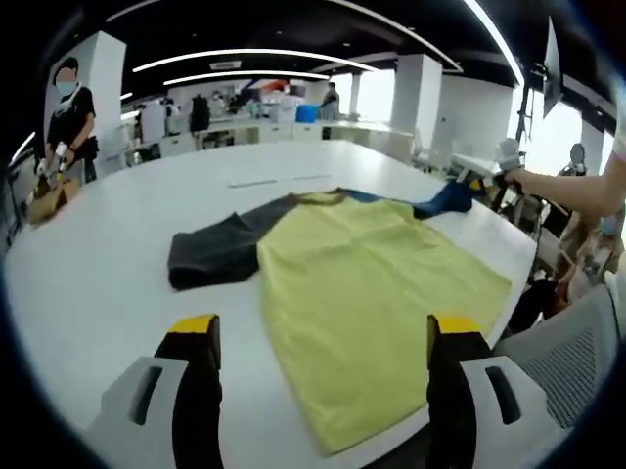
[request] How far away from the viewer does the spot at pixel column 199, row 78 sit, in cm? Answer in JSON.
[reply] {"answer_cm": 387.8}
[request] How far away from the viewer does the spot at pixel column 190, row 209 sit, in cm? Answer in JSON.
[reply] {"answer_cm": 38.5}
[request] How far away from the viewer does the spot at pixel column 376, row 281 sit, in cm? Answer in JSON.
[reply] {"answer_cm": 25.9}
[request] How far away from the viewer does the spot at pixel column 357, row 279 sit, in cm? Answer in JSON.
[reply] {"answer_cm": 26.1}
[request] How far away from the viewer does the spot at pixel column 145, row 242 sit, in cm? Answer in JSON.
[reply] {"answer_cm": 28.0}
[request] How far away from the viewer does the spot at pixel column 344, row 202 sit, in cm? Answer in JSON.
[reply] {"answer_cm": 43.8}
